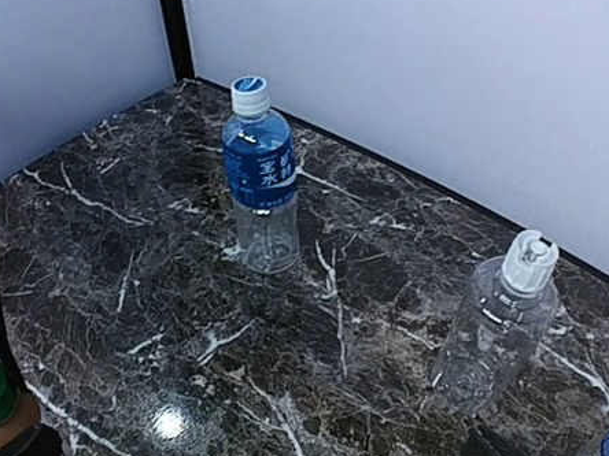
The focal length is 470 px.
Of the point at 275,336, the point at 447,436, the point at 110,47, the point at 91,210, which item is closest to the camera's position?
the point at 447,436

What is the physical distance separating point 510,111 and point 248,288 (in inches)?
13.80

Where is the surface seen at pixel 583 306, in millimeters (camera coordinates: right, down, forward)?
(310, 86, 454)

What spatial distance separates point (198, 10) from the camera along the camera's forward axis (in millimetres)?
756

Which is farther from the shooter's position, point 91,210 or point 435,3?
point 91,210

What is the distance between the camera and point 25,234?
54.4 cm

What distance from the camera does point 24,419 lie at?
230 millimetres

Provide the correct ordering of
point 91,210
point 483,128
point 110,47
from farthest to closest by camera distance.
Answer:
point 110,47 → point 91,210 → point 483,128

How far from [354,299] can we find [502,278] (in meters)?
0.204

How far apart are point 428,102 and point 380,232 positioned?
17.6cm

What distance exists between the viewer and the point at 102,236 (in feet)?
1.771

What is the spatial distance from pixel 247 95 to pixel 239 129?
0.037 metres

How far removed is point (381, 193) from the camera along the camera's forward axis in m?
0.586

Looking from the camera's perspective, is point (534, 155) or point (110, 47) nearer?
point (534, 155)

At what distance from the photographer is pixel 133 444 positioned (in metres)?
0.359

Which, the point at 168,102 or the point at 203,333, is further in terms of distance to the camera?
the point at 168,102

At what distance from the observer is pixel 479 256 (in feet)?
1.670

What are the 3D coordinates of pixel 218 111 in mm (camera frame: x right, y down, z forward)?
(-138, -190, 739)

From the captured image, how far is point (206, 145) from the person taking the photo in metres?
0.669

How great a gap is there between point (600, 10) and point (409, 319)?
35.8 centimetres

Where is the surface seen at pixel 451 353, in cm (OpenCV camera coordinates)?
(11.5, 9.7, 34.3)

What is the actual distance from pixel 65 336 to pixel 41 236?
0.567ft

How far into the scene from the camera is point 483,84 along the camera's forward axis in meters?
0.493
